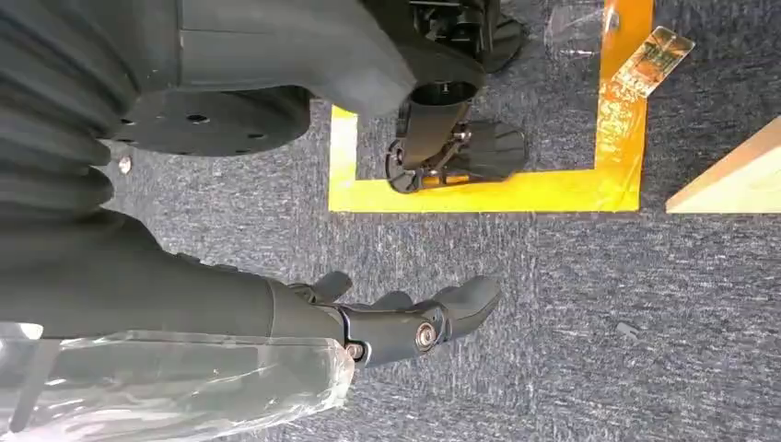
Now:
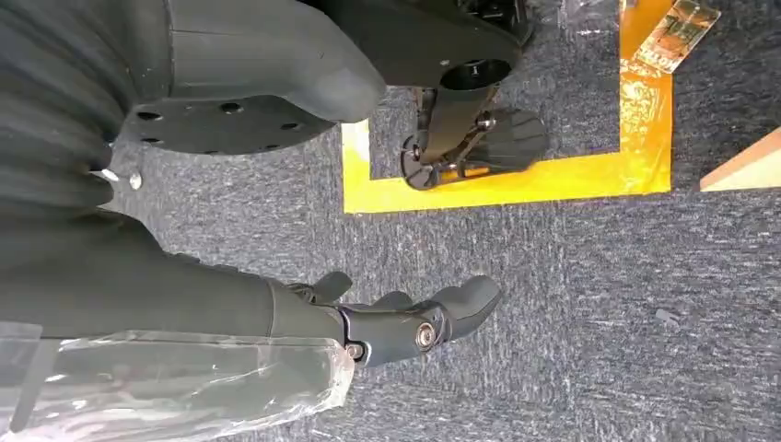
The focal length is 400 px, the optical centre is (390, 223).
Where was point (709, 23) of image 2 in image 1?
[684, 52]
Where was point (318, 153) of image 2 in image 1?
[306, 150]
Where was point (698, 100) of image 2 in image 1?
[669, 125]
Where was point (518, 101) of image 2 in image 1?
[501, 113]
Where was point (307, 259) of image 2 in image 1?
[289, 253]
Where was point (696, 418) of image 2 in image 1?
[647, 428]
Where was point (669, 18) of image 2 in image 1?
[647, 45]
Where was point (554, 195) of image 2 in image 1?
[530, 207]
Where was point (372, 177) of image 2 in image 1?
[357, 177]
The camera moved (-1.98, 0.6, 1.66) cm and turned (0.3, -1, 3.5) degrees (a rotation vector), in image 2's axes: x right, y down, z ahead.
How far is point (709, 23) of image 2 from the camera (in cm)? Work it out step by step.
Match in image 1: (684, 52)
Lens distortion: small
Corrected for the turn = (684, 52) rotated by (-0.3, 1, -3.5) degrees = (683, 34)
Disparity in x = 683 - 709 = -26 px
Pixels from centre = 683 - 390 = 293 px
Depth = (focal length * move right - pixels from centre * move ahead) / disparity = (400 * (-1.98) - 293 * 1.66) / (-26) = (-792 - 486.38) / (-26) = -1278.38 / (-26) = 49.2 cm
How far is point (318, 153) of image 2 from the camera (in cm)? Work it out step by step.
Match in image 1: (306, 150)
Lens distortion: small
Corrected for the turn = (306, 150) rotated by (-0.3, 1, -3.5) degrees = (309, 157)
Disparity in x = 309 - 318 = -9 px, too small to triangulate
Estimated depth: about 79.0 cm
